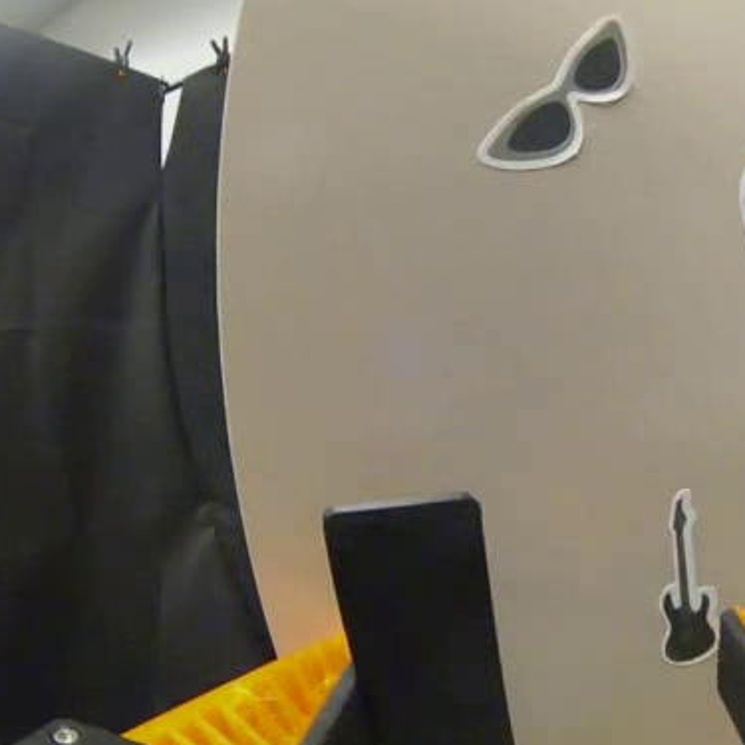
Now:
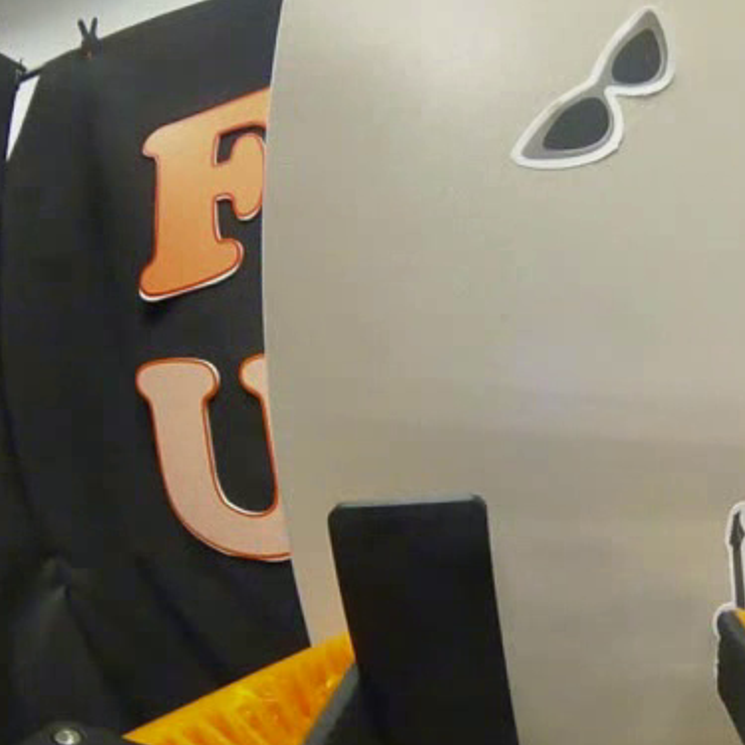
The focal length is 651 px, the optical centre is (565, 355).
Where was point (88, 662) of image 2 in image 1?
[228, 593]
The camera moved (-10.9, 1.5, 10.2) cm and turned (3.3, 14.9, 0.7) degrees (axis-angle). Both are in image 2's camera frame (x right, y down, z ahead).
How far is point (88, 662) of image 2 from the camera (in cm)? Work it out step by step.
Match in image 1: (228, 593)
Lens distortion: too large to triangulate
Estimated depth ≈ 66.5 cm
